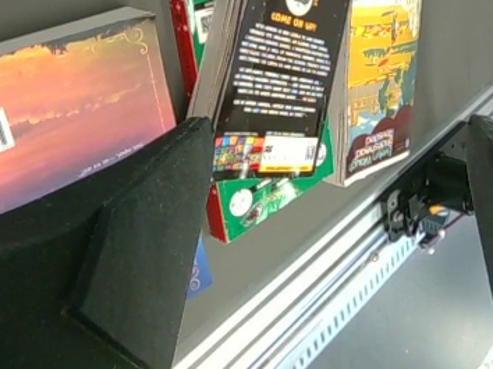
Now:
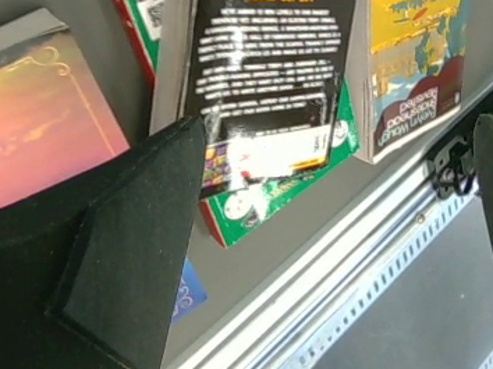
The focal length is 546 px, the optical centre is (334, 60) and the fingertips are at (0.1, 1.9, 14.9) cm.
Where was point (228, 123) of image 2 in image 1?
[248, 117]
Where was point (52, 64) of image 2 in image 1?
[137, 43]
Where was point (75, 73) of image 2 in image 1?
[151, 53]
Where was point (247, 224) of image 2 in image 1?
[245, 223]
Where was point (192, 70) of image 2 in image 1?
[234, 64]
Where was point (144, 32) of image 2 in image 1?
[195, 35]
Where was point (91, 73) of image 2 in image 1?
[160, 55]
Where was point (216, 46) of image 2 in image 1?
[249, 51]
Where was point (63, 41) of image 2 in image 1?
[148, 26]
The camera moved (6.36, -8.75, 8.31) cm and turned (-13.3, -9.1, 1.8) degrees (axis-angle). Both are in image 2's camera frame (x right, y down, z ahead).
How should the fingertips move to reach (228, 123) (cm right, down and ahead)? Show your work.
Same point in image 1: (248, 117)
Lens distortion: small
Corrected for the turn = (248, 117) rotated by (13.3, 9.1, -1.8) degrees = (336, -9)
Shift in y = -9 - 123 = -132 px
Pixels from centre = -9 - 60 = -69 px
Depth = (focal length * move down - pixels from centre * move ahead) / shift = (546 * (-8.75) - (-69) * 8.31) / (-132) = (-4777.5 - (-573.39)) / (-132) = -4204.11 / (-132) = 31.8 cm
Right of the camera = (x - centre x) * depth / focal length = (228 - 334) * 31.8 / 546 = -6.2 cm
Down from the camera = (y - centre y) * depth / focal length = (123 - 60) * 31.8 / 546 = 3.7 cm
From the fingertips = (right, down, depth) - fingertips = (-6.2, 3.7, 31.8) - (0.1, 1.9, 14.9) = (-6.3, 1.8, 16.9) cm
Is that point where the fingertips would close? no
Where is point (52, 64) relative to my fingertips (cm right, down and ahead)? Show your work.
Same point in image 1: (137, 43)
Lens distortion: small
Corrected for the turn = (137, 43) rotated by (13.3, 9.1, -1.8) degrees = (224, -79)
Shift in x = 224 - 52 = 172 px
Pixels from centre = 224 - 334 = -110 px
Depth = (focal length * move right - pixels from centre * move ahead) / shift = (546 * 6.36 - (-110) * 8.31) / 172 = (3472.56 - (-914.1)) / 172 = 4386.66 / 172 = 25.5 cm
Right of the camera = (x - centre x) * depth / focal length = (52 - 334) * 25.5 / 546 = -13.2 cm
Down from the camera = (y - centre y) * depth / focal length = (64 - 60) * 25.5 / 546 = 0.2 cm
From the fingertips = (right, down, depth) - fingertips = (-13.2, 0.2, 25.5) - (0.1, 1.9, 14.9) = (-13.3, -1.7, 10.6) cm
Is that point where the fingertips would close? no
